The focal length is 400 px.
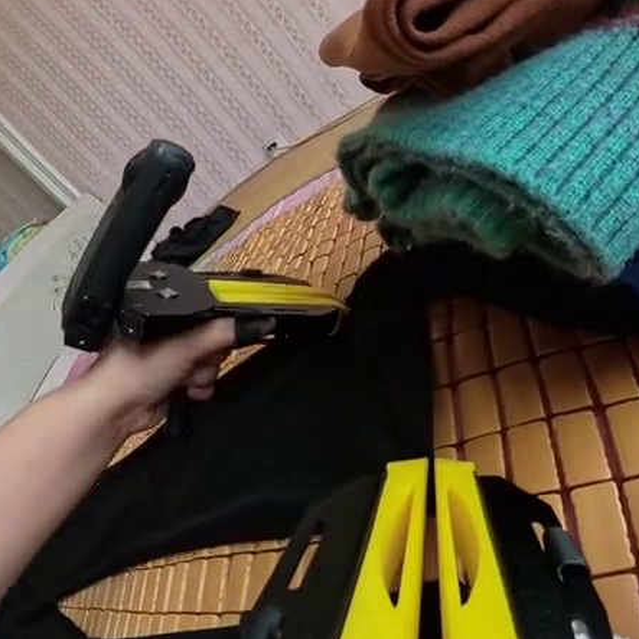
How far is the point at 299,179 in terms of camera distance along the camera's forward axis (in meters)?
0.996

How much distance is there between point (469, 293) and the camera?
10.10 inches

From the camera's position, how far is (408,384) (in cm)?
22.7

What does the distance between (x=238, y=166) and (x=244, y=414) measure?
5.405 feet

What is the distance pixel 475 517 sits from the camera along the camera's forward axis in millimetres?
78

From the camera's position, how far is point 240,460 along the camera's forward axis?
0.952 ft

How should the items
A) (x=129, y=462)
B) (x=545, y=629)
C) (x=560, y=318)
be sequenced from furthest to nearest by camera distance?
1. (x=129, y=462)
2. (x=560, y=318)
3. (x=545, y=629)

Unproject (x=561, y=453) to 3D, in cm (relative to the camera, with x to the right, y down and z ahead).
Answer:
(10.3, 5.2, 14.4)

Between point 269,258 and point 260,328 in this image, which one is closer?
point 260,328

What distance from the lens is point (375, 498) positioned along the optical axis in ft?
0.303

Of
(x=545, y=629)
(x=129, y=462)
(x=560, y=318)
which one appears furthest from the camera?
(x=129, y=462)

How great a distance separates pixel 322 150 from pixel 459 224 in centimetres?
108.3

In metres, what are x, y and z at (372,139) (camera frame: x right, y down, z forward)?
(0.019, -0.081, 0.179)

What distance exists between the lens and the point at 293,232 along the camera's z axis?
26.02 inches

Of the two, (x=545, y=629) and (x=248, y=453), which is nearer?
(x=545, y=629)

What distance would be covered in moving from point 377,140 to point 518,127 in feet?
0.218

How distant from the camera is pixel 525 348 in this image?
200 mm

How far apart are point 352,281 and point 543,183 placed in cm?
28.9

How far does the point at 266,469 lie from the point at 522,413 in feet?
0.563

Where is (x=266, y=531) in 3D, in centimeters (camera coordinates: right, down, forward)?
(-3.8, 12.4, 22.4)

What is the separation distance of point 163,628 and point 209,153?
1.818 metres

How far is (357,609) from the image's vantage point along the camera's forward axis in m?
0.060

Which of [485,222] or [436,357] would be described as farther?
[436,357]
